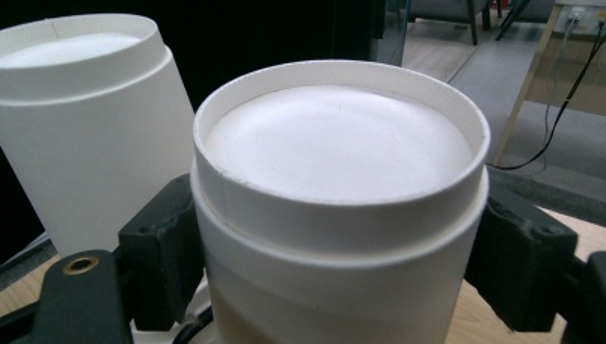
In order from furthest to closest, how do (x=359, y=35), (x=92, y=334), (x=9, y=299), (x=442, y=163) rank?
1. (x=359, y=35)
2. (x=9, y=299)
3. (x=442, y=163)
4. (x=92, y=334)

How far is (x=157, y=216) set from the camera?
2.83 inches

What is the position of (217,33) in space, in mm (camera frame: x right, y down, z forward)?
(-303, -492, 1164)

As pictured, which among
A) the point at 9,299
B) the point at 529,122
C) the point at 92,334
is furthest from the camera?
the point at 529,122

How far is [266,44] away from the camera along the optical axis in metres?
1.357

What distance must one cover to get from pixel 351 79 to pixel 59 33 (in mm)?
120

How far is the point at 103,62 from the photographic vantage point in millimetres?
105

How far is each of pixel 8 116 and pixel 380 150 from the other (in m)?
0.116

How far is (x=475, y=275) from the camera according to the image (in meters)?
0.084

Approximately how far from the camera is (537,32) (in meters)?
3.132

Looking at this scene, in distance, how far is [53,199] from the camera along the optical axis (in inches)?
4.71

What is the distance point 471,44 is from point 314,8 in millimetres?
2369

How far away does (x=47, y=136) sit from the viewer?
106 mm

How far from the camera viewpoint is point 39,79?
0.100m

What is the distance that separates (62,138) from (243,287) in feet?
0.284

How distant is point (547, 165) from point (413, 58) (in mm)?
1551

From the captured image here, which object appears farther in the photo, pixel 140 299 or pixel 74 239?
pixel 74 239

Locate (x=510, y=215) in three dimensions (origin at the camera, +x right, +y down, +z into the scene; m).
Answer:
(0.047, 0.010, 0.074)

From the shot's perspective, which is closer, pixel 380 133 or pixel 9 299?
pixel 380 133

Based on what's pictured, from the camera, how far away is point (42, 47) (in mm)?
118

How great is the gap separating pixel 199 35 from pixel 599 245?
114.6cm

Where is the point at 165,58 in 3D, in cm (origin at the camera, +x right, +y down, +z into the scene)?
(-5.3, -4.4, 12.5)

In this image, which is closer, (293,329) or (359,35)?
(293,329)
